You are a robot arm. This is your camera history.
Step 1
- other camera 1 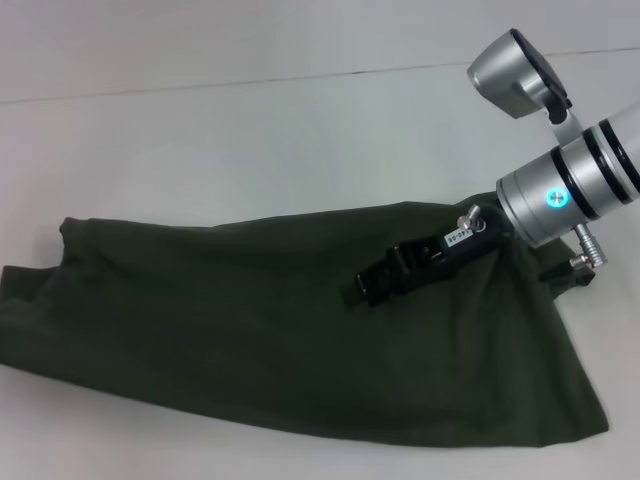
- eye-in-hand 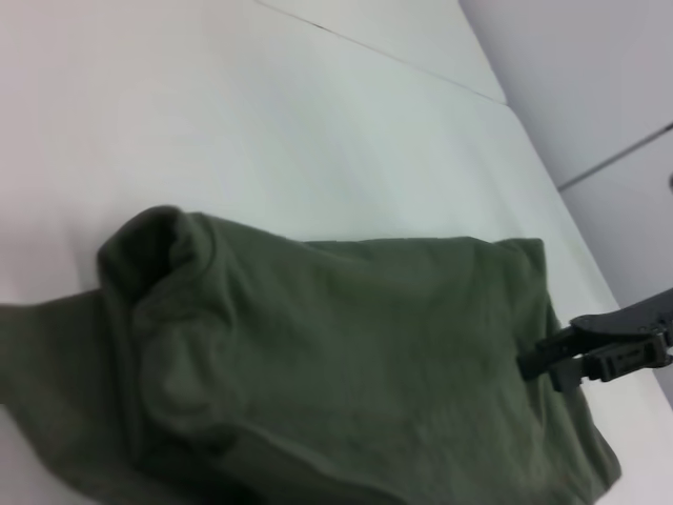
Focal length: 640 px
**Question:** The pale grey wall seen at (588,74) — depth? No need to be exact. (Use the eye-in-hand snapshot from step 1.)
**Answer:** 943 millimetres or so.

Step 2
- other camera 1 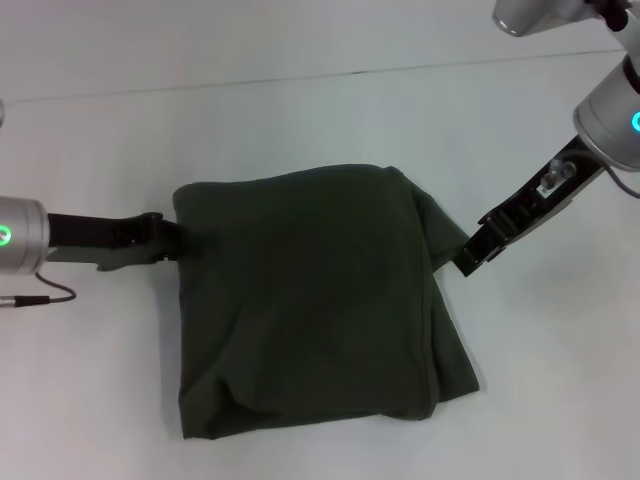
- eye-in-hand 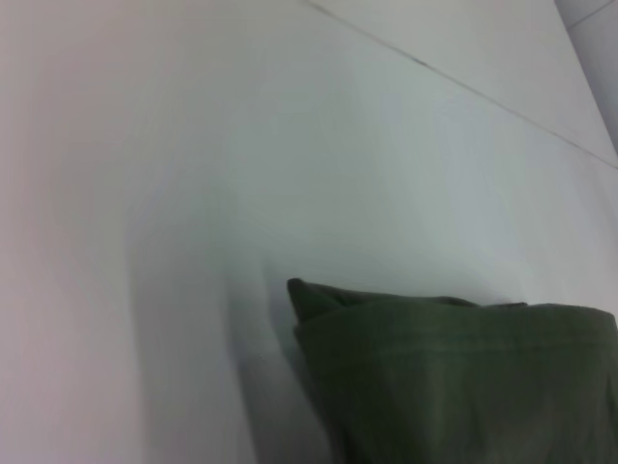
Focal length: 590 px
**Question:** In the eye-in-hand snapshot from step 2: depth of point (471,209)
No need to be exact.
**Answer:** Looks like 410 millimetres.

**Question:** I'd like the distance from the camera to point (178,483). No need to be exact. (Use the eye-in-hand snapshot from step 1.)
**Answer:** Close to 287 millimetres.

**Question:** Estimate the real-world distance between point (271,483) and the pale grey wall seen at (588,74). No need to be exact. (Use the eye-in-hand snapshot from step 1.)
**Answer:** They're about 844 millimetres apart.

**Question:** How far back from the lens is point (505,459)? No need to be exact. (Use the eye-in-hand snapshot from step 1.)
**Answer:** It's roughly 475 millimetres from the lens.

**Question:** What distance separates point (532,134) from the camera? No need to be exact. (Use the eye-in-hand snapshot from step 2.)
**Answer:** Maybe 565 millimetres.

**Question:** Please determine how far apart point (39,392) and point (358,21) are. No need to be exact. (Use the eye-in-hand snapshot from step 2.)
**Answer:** About 317 millimetres, straight-line.

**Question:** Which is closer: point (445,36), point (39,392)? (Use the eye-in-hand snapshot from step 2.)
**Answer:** Point (39,392) is closer.

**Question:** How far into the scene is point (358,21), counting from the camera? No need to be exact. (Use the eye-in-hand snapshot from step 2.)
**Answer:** I'd estimate 397 millimetres.

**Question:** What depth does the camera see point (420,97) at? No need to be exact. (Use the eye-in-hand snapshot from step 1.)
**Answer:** It's roughly 721 millimetres from the lens.

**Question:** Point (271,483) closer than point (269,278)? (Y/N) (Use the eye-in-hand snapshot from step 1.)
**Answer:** Y

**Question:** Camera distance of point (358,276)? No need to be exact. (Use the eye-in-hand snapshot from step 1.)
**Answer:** It's 436 millimetres away.

